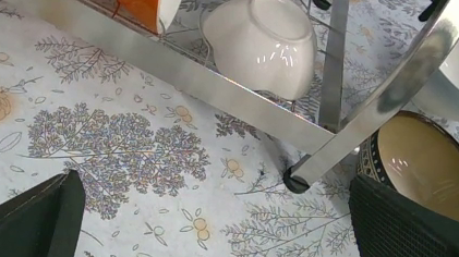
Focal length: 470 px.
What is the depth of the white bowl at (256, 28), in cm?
35.7
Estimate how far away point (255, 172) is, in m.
0.38
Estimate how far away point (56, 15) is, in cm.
30.6
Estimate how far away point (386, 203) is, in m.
0.12
